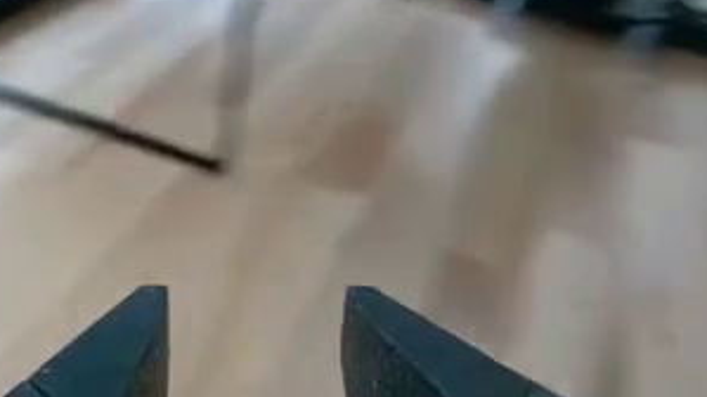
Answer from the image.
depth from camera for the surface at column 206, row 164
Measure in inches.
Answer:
Roughly 15.8 inches.
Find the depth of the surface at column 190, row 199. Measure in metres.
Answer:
The depth is 0.374 metres.
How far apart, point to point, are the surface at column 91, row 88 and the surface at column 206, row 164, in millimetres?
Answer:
Close to 101 millimetres.
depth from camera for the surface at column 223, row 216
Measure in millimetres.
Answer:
It's 370 millimetres away.
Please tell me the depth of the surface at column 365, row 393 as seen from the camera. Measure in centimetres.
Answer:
About 9.6 centimetres from the camera.
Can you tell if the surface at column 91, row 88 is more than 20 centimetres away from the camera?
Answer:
yes
